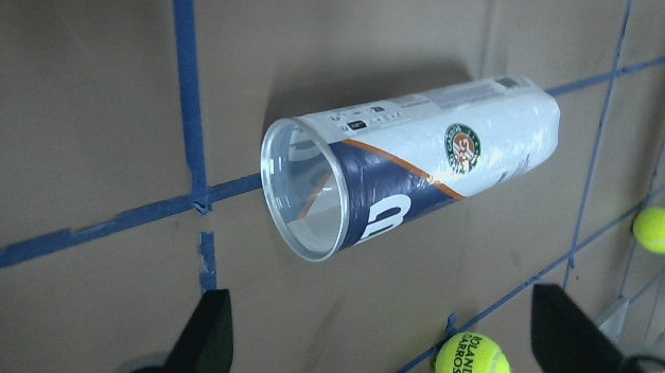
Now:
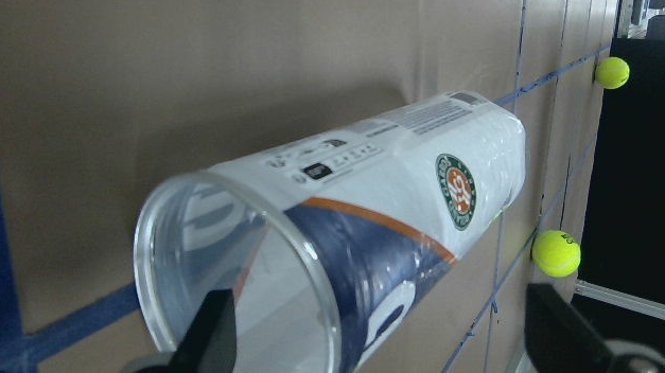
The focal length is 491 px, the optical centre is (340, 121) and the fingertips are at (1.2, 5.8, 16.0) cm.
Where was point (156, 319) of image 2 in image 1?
[269, 194]
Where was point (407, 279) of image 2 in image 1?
[404, 193]
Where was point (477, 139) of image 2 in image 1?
[496, 115]
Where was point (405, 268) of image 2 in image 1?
[402, 187]
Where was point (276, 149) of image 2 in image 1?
[340, 109]
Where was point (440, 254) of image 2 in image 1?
[435, 185]
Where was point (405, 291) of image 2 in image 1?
[402, 200]
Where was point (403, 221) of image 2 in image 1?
[407, 161]
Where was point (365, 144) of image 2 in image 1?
[396, 112]
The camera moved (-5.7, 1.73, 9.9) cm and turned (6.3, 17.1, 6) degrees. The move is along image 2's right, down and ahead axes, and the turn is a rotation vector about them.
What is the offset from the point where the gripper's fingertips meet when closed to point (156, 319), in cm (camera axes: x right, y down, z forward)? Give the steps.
In image 1: (269, 194)
Lens distortion: small
With the camera's turn undone = (269, 194) rotated by (-6.3, -17.1, -6) degrees = (116, 277)
Parallax in y = 277 - 319 = -42 px
Pixels from centre = 277 - 121 = 156 px
Depth = (focal length * move down - pixels from centre * move ahead) / parallax = (491 * 1.73 - 156 * 9.9) / (-42) = (849.43 - 1544.4) / (-42) = -694.97 / (-42) = 16.5 cm
Right of the camera = (x - centre x) * depth / focal length = (156 - 340) * 16.5 / 491 = -6.2 cm
Down from the camera = (y - centre y) * depth / focal length = (319 - 121) * 16.5 / 491 = 6.7 cm
From the fingertips = (right, down, depth) - fingertips = (-6.2, 6.7, 16.5) - (1.2, 5.8, 16.0) = (-7.4, 0.9, 0.5) cm
Between the fingers? no
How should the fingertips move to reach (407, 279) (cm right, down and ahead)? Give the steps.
In image 1: (404, 193)
Lens distortion: small
With the camera's turn undone = (404, 193) rotated by (-6.3, -17.1, -6) degrees = (267, 250)
Parallax in x = 267 - 407 = -140 px
Pixels from centre = 267 - 340 = -73 px
Depth = (focal length * move right - pixels from centre * move ahead) / parallax = (491 * (-5.7) - (-73) * 9.9) / (-140) = (-2798.7 - (-722.7)) / (-140) = -2076 / (-140) = 14.8 cm
Right of the camera = (x - centre x) * depth / focal length = (407 - 340) * 14.8 / 491 = 2.0 cm
Down from the camera = (y - centre y) * depth / focal length = (279 - 121) * 14.8 / 491 = 4.8 cm
From the fingertips = (right, down, depth) - fingertips = (2.0, 4.8, 14.8) - (1.2, 5.8, 16.0) = (0.8, -1.0, -1.2) cm
Between the fingers? maybe
